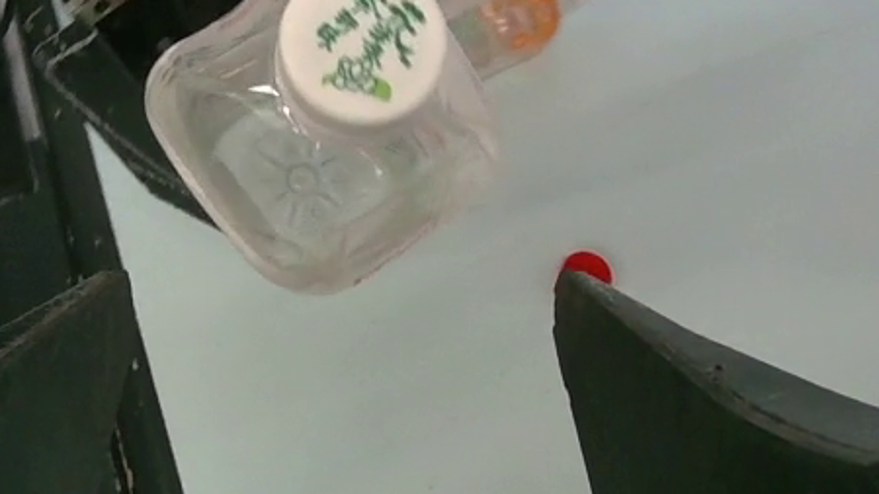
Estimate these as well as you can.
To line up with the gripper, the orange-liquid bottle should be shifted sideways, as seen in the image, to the left.
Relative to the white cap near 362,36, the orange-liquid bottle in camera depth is farther.
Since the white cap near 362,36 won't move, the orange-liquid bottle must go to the left in the image to meet it.
